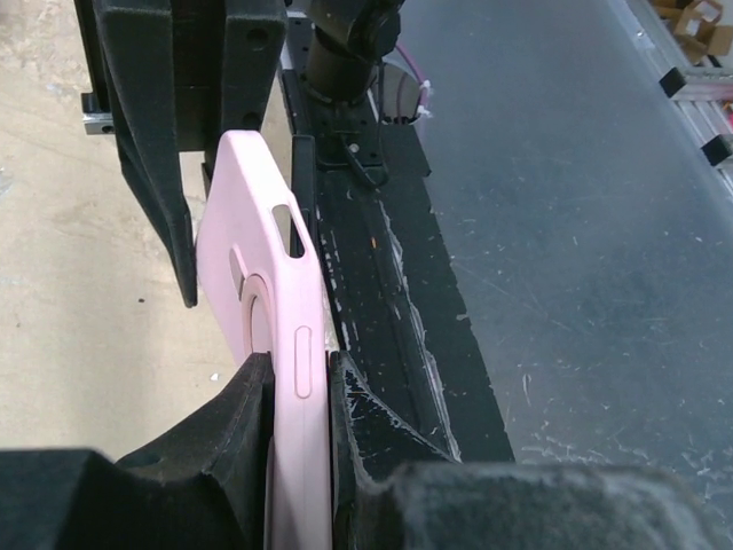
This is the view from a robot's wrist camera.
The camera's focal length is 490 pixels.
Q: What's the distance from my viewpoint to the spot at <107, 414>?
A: around 0.312 m
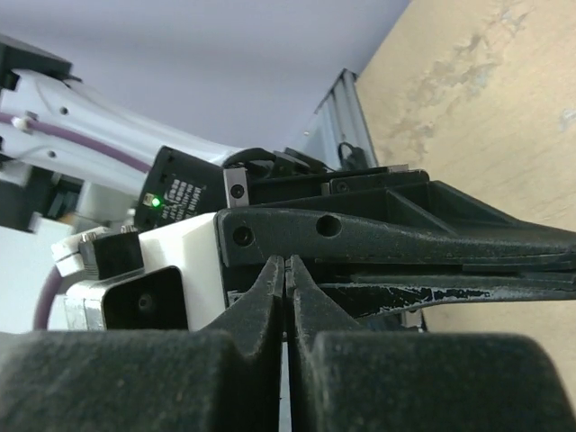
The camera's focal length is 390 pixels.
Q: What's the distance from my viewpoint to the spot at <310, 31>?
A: around 0.602 m
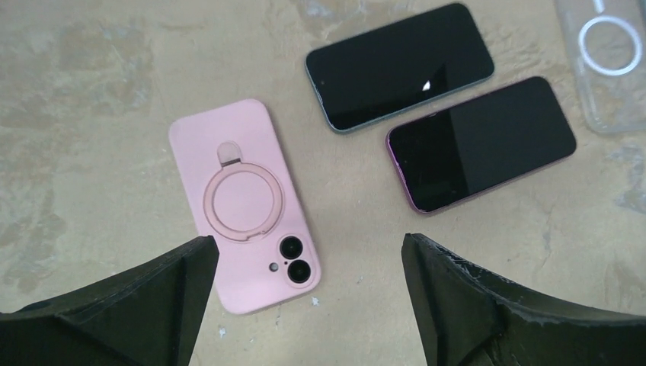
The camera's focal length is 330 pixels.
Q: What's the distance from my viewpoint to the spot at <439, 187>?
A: around 0.247 m
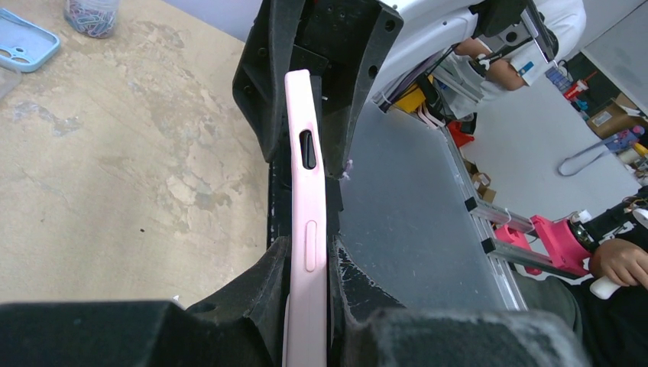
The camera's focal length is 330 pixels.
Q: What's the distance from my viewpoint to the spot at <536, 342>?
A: around 0.031 m
